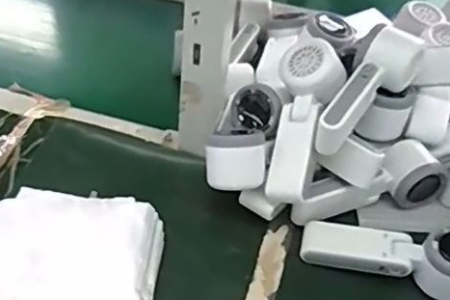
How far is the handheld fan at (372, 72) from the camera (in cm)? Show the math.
Edges: (395, 27), (324, 156)
True span ~ 14.5 cm
Apparent span = sqrt((395 - 324)**2 + (156 - 27)**2) = 147 px
Focal length ~ 580 px
Distance = focal length * true span / apparent span = 580 * 14.5 / 147 = 57.2 cm
